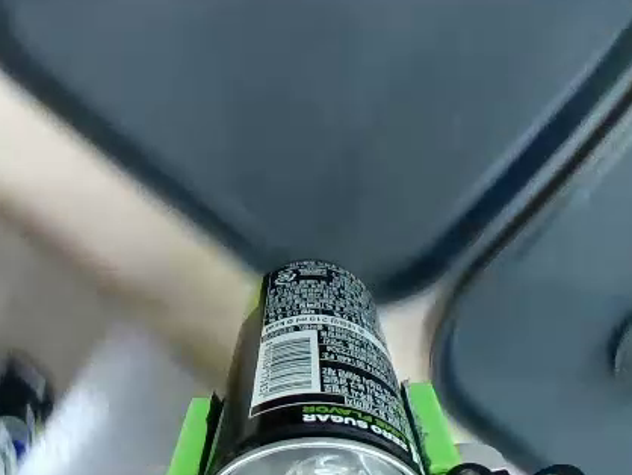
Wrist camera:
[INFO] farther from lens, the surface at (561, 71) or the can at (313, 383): The surface at (561, 71).
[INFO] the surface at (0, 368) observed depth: 0.25 m.
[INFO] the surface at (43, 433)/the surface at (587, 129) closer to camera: The surface at (587, 129).
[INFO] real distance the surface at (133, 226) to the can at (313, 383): 0.15 m.
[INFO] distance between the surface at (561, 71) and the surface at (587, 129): 0.03 m.
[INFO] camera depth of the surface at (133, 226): 0.24 m.
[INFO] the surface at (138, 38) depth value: 0.22 m.
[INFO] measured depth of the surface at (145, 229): 0.24 m.
